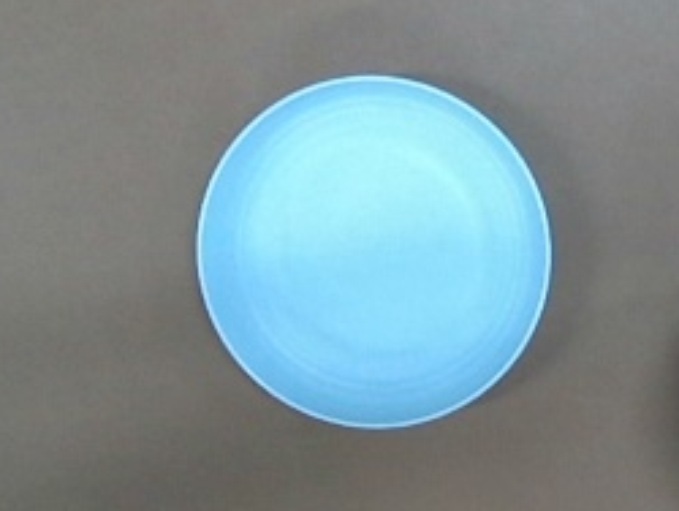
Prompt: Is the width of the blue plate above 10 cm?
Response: Yes

